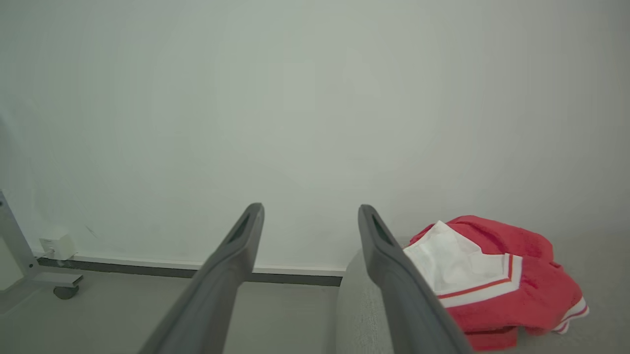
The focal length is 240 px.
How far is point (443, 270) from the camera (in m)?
0.26
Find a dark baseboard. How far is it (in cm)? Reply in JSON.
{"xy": [320, 280], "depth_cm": 80.7}
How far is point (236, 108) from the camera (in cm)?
62.1
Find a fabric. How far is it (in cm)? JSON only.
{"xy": [519, 291], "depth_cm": 23.0}
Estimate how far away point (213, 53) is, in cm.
57.5
